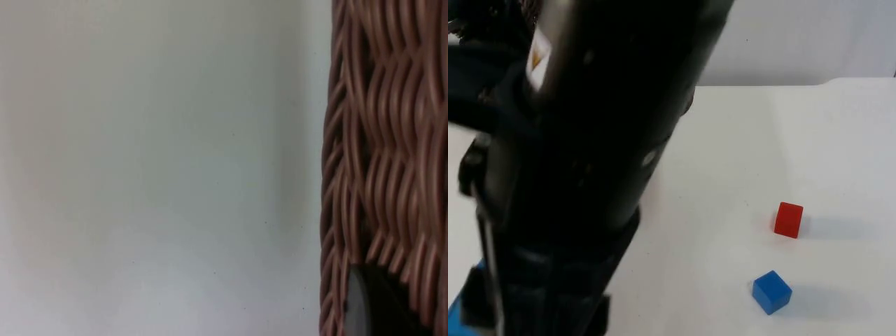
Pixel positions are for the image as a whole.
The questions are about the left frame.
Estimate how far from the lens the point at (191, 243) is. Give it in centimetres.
31.4
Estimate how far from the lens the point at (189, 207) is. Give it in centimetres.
31.1
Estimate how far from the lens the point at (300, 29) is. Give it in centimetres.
33.9
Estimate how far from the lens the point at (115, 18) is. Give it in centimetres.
27.7
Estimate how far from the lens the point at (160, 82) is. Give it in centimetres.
29.3
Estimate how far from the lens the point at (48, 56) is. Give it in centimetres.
26.2
